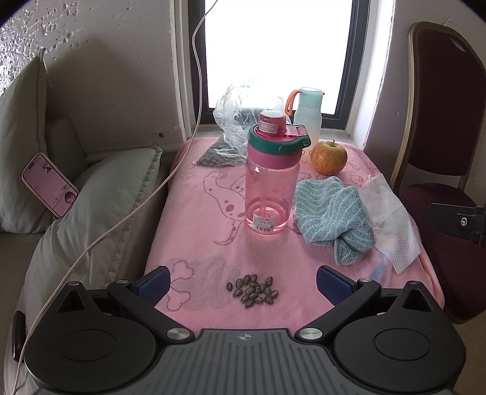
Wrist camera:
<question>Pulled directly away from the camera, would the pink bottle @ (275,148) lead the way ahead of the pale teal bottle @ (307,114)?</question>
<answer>no</answer>
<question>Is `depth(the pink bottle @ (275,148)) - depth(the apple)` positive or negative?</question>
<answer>negative</answer>
